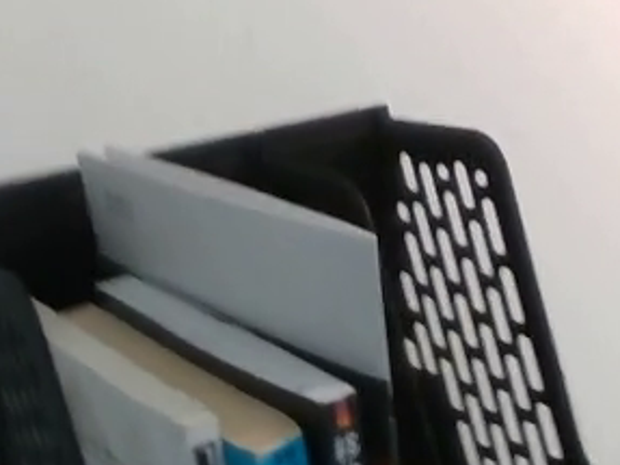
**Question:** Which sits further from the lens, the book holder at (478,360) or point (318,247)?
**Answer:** the book holder at (478,360)

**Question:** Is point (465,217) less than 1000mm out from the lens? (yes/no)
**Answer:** yes

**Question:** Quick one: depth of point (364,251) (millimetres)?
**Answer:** 426mm

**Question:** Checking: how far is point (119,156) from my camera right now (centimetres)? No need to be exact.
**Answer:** 59cm

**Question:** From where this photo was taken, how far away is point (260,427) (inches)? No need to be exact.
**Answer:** 17in

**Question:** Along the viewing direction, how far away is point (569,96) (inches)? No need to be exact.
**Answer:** 33in

